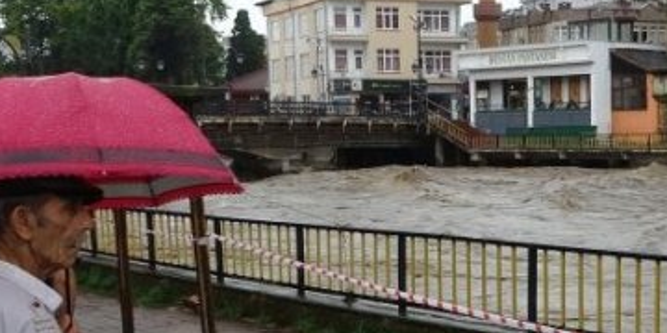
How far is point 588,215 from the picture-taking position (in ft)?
130

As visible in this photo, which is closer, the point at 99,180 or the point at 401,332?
the point at 99,180

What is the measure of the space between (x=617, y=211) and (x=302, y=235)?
95.8 feet

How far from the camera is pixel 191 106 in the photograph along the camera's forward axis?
60.9 meters

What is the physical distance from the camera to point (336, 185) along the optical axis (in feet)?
194

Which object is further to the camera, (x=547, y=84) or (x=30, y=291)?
(x=547, y=84)

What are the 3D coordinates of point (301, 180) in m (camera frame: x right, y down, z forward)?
(-1.57, 0.70, 63.62)

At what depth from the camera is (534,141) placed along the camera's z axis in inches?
2680

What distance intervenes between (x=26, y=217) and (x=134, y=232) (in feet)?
45.5

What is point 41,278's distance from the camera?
324cm

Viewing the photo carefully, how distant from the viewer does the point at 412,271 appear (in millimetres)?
12058

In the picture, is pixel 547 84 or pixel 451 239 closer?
pixel 451 239

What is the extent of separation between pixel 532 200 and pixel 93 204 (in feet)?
142

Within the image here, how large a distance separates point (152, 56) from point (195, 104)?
51.7 feet

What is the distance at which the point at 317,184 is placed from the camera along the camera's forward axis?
60766mm

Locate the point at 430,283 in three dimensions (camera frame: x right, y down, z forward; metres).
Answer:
(1.02, 1.24, 13.16)

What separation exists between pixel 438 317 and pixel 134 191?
5.89 m

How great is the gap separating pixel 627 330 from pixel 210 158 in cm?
955

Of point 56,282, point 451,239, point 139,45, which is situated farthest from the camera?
point 139,45

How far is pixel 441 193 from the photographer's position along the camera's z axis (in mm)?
51709

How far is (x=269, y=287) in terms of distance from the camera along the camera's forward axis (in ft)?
44.0

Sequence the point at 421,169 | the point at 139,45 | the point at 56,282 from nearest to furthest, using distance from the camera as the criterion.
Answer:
the point at 56,282, the point at 421,169, the point at 139,45

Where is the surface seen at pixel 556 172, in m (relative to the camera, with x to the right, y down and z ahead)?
(10.79, 0.31, 60.10)
